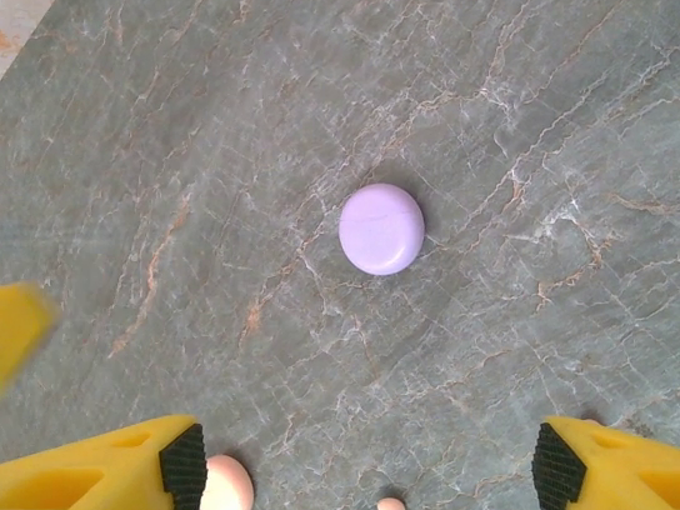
| range pixel (603, 240) to pixel (270, 491) (cm) | 27.3 |
| range pixel (21, 341) to pixel (380, 500) (cm) | 20.6 |
| range pixel (270, 198) to pixel (415, 371) (cm) | 14.5 |
